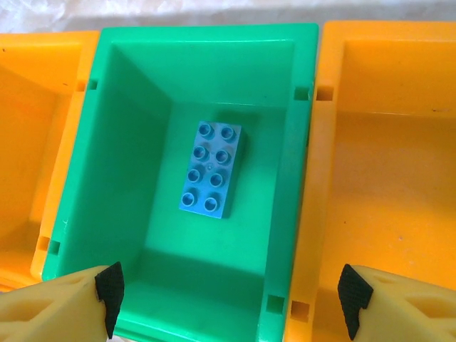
Query: Which sideways direction is away from the green bin at (100, 142) for the gripper, left or right?
Result: right
Query: For the blue brick at (211, 170), the stationary target, which direction must the green bin at (100, 142) be moved horizontally in the image?
Result: right
Query: Pretend the robot grabs the blue brick at (211, 170) and brings it to the orange bins at (399, 142). Does the gripper carry it left or right in the frame?
Result: right
